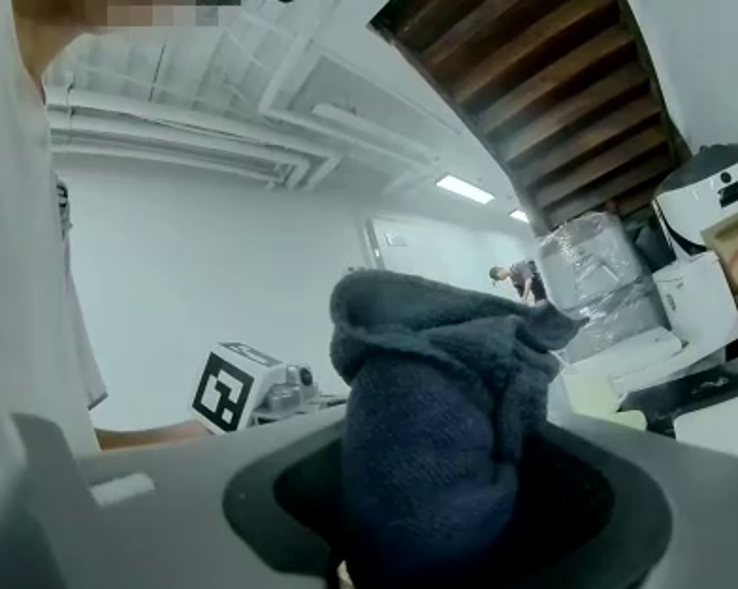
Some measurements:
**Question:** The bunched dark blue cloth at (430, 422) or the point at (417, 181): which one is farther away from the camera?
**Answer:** the point at (417, 181)

